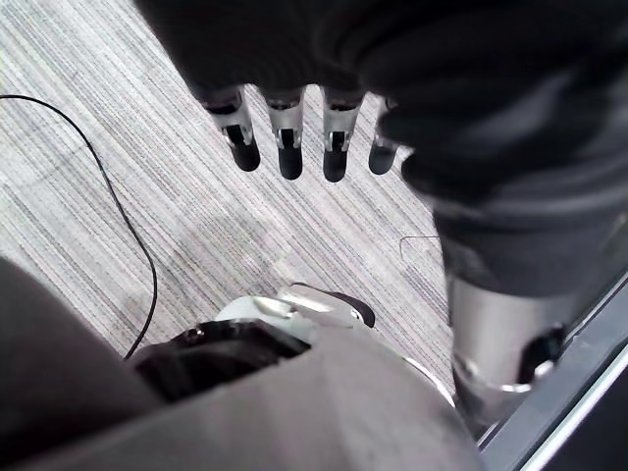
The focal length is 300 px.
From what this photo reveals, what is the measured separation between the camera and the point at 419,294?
0.632 metres

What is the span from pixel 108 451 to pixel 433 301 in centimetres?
64.1

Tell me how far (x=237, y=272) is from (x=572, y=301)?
1.857 feet

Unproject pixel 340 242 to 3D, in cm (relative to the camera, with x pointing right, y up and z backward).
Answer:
(3.8, 0.2, -62.0)

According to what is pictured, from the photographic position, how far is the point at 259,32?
6.7 cm

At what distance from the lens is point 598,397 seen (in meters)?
0.519

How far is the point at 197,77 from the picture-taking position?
0.086 meters

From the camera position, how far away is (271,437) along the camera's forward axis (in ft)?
0.259

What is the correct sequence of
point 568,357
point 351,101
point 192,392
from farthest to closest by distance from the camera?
point 568,357 → point 351,101 → point 192,392

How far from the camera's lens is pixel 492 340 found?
8.1 centimetres

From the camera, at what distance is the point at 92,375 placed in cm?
7.5

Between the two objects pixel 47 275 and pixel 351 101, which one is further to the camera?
pixel 47 275

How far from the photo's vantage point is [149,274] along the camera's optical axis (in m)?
0.566

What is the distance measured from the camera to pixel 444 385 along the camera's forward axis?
0.622 m

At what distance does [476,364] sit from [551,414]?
608 millimetres

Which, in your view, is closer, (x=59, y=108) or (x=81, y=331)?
(x=81, y=331)

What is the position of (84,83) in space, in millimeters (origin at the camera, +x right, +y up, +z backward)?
(-459, 309, -574)

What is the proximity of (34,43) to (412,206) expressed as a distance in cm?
81.9

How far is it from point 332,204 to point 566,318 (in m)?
0.562

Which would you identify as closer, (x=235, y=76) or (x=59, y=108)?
(x=235, y=76)

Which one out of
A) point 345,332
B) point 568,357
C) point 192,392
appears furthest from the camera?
point 568,357

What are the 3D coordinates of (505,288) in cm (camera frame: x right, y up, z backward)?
(4.4, -1.1, -7.2)
